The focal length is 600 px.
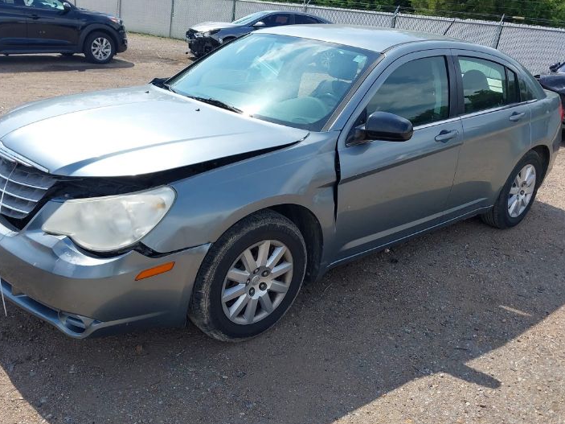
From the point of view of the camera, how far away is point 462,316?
13.3 feet

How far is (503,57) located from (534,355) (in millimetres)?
2625

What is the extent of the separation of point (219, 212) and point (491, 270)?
268cm

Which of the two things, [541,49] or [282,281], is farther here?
[541,49]

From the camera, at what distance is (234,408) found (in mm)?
2990

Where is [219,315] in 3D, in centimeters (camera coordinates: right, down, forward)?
(-34, 55, 323)

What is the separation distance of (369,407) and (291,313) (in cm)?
92

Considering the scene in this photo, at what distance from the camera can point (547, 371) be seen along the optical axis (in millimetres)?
3565

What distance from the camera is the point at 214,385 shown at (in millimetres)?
3134

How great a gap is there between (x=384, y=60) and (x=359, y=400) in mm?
2148

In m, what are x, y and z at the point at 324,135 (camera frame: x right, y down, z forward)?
(0.25, -0.45, 3.57)

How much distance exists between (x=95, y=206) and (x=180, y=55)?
15.5 meters

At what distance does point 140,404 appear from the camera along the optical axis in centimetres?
294

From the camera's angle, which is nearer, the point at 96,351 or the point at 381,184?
the point at 96,351

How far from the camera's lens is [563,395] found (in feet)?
11.0

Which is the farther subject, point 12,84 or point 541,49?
point 541,49

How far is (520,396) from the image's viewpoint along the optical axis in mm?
3307

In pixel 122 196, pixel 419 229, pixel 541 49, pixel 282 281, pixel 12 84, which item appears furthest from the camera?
pixel 541 49

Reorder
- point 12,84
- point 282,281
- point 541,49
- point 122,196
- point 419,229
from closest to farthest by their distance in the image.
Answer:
point 122,196 < point 282,281 < point 419,229 < point 12,84 < point 541,49

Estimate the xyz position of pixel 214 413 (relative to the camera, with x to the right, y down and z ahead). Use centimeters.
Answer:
(-33, 98, 294)

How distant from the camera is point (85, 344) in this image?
11.0 feet

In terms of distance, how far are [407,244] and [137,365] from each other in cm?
263

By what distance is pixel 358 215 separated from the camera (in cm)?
381
